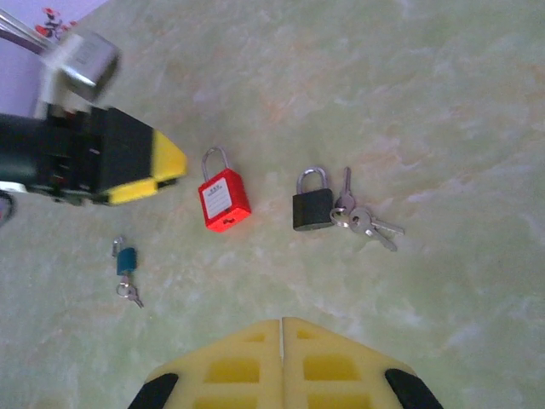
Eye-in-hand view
**Estimate how far from the lens the red padlock at [223, 200] is.**
29.2 centimetres

**Say whether the surface at [455, 124] sits closer to the lens than the tiny blue padlock at [125, 261] does. (Y/N)**
Y

**Estimate the distance that separates the surface at [387, 34] and the surface at [256, 218].**
19.2 centimetres

**How distant is the small black padlock at [311, 210] from the red padlock at [223, 200]?**
8.3 centimetres

